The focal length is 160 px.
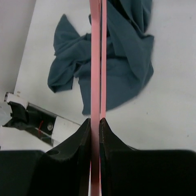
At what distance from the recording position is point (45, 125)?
641mm

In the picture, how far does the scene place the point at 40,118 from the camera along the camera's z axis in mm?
655

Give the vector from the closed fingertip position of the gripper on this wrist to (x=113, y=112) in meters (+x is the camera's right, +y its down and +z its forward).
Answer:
(0.047, 0.022, 0.327)

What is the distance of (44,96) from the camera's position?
0.676 meters

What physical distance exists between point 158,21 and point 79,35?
28.4cm

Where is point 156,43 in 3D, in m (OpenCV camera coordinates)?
(0.155, -0.145, 0.424)

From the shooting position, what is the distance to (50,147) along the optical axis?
0.623 meters

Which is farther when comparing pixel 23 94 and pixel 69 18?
pixel 23 94

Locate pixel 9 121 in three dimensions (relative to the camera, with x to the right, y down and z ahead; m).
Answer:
(-0.295, 0.080, 0.542)

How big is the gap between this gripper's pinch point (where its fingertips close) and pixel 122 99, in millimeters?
303

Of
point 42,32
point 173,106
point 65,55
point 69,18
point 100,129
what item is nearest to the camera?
point 100,129

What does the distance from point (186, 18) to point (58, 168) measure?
0.464 meters

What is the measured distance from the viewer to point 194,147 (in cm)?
34.8

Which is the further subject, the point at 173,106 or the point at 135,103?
the point at 135,103

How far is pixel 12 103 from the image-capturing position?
0.572 metres

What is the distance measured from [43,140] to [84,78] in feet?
1.026

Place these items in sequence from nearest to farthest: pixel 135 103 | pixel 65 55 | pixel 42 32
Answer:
pixel 135 103 → pixel 65 55 → pixel 42 32

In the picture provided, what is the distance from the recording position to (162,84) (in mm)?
403

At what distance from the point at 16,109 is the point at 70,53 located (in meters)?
0.272

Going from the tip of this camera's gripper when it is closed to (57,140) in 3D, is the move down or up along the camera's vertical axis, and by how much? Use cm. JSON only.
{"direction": "down", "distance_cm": 13.7}

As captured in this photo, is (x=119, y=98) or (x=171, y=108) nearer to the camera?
(x=171, y=108)

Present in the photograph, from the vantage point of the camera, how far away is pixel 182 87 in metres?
0.375

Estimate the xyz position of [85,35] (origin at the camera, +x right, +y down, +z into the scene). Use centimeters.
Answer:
(-4.1, -20.6, 53.2)

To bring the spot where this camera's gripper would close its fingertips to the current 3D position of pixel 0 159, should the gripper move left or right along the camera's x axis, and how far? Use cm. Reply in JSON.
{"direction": "left", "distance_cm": 1.9}

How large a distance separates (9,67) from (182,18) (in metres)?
0.810

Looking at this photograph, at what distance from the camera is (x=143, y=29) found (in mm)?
440
